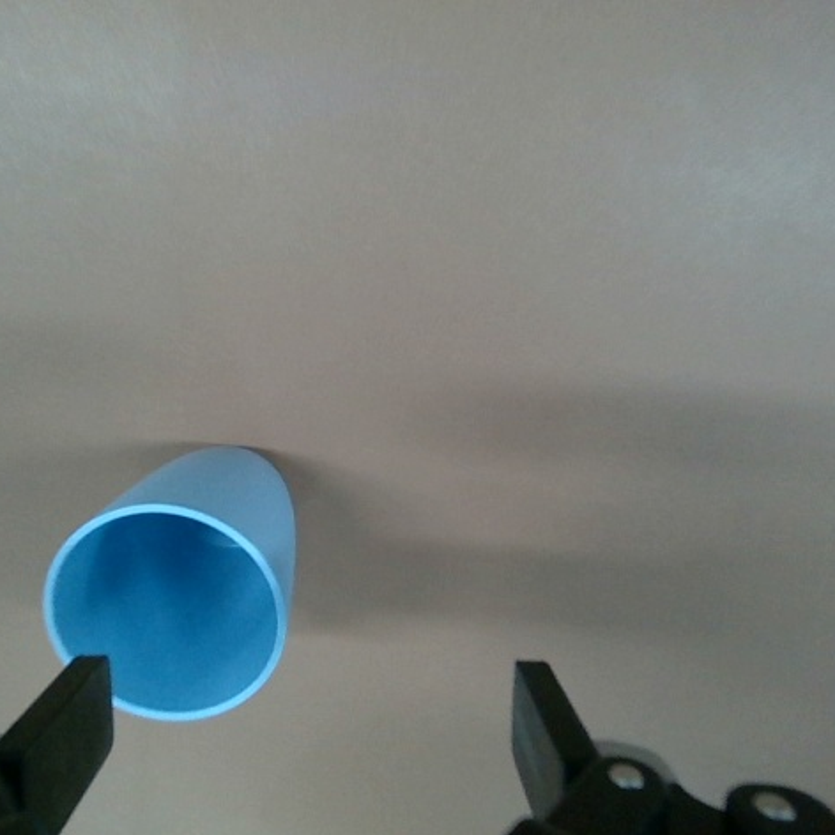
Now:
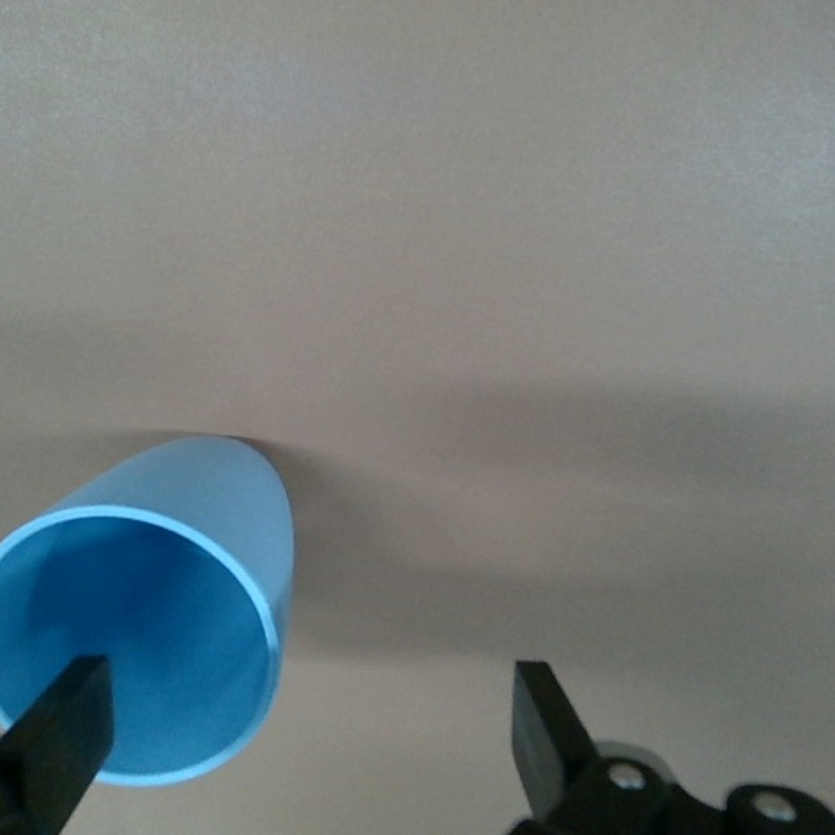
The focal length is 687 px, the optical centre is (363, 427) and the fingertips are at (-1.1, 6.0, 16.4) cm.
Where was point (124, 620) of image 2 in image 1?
[159, 595]
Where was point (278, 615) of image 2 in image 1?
[285, 587]
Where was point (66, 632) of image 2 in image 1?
[116, 611]
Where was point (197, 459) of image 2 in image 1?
[217, 466]
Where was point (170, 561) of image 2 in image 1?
[196, 544]
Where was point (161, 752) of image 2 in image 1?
[192, 693]
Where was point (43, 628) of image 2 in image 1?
[99, 610]
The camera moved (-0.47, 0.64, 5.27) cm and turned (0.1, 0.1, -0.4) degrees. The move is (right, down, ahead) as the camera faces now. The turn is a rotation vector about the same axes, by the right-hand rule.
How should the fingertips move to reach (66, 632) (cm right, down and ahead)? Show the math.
In image 1: (116, 611)
Lens distortion: small
With the camera's turn undone = (116, 611) rotated by (-0.1, -0.1, 0.4) degrees = (113, 611)
Disparity in x = 113 - 66 = 47 px
Pixels from centre = 113 - 363 = -250 px
Depth = (focal length * move right - pixels from centre * move ahead) / disparity = (687 * (-0.47) - (-250) * 5.27) / 47 = (-322.89 - (-1317.5)) / 47 = 994.61 / 47 = 21.2 cm
Right of the camera: about -9.3 cm
Down from the camera: about 6.4 cm
From the fingertips = (right, down, depth) - fingertips = (-9.3, 6.4, 21.2) - (-1.1, 6.0, 16.4) = (-8.2, 0.4, 4.8) cm
Between the fingers? no
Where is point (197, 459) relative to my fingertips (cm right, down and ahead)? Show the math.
In image 1: (217, 466)
Lens distortion: small, but the parallax is too slight for a reliable depth
Depth: about 21.7 cm
Right of the camera = (x - centre x) * depth / focal length = (197 - 363) * 21.7 / 687 = -5.2 cm
Down from the camera = (y - centre y) * depth / focal length = (459 - 427) * 21.7 / 687 = 1.0 cm
From the fingertips = (right, down, depth) - fingertips = (-5.2, 1.0, 21.7) - (-1.1, 6.0, 16.4) = (-4.1, -5.0, 5.3) cm
Between the fingers? no
